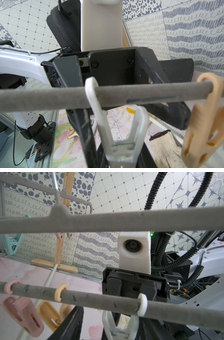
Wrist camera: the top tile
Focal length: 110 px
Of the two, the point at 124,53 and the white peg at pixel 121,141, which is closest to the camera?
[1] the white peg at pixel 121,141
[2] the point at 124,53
[1] the white peg at pixel 121,141
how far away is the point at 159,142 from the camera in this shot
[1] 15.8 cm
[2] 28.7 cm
[2] 28.7 cm
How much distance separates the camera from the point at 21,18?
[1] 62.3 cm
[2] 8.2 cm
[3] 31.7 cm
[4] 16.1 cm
[1] 62.3 cm
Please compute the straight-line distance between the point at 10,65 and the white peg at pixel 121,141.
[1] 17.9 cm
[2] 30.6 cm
[2] 30.6 cm
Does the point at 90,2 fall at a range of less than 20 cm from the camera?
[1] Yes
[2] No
[1] Yes
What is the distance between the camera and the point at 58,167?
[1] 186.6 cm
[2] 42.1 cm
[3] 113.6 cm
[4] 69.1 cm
[2] 42.1 cm
